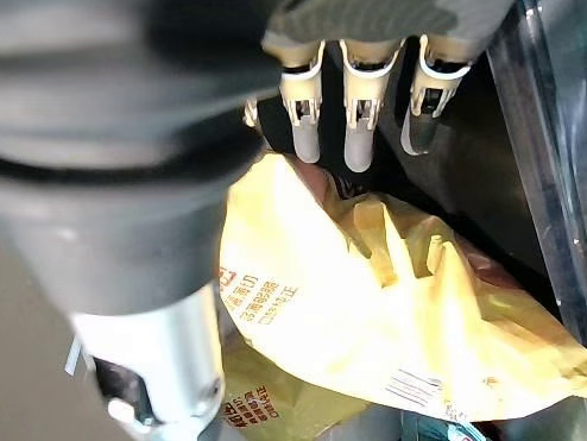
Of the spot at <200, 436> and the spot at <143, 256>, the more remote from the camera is the spot at <200, 436>.
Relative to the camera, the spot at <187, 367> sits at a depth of 7.6 centimeters.
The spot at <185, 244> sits 6.4 centimeters from the camera.
